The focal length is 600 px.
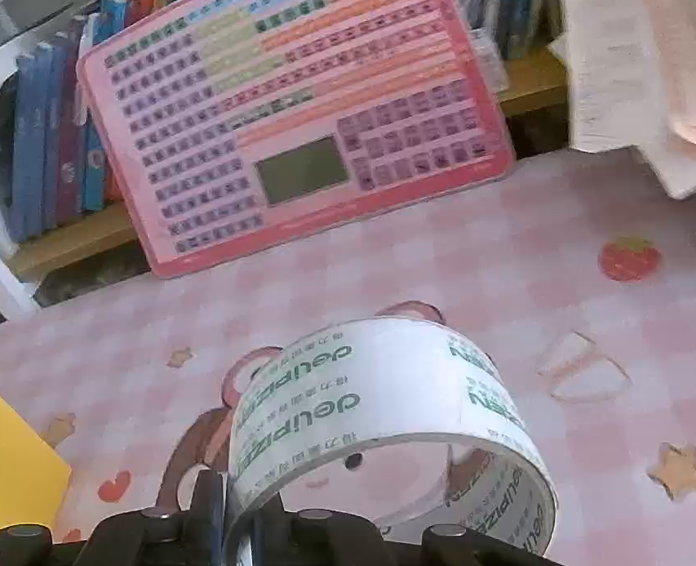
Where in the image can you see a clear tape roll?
[382,426]

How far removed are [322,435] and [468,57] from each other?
37.8 centimetres

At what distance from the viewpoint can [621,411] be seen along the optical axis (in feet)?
0.846

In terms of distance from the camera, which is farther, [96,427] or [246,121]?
[246,121]

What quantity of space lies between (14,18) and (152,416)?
612 mm

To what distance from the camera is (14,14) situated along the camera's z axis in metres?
0.663

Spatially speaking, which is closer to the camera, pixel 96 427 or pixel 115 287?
pixel 96 427

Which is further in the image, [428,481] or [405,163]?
[405,163]

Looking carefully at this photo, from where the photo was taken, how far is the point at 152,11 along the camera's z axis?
1.599ft

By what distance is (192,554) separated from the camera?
85mm

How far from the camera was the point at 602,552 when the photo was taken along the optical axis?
211 mm

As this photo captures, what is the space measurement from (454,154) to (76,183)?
394 millimetres

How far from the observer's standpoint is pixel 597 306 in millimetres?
312

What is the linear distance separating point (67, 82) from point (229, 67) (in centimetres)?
19.4

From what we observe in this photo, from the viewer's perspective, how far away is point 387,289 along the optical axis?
0.393 m

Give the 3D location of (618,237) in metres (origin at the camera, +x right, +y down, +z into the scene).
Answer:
(0.165, -0.030, 0.345)

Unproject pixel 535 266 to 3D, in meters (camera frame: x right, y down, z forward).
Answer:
(0.113, -0.011, 0.355)

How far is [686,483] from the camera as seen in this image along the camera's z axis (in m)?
0.217
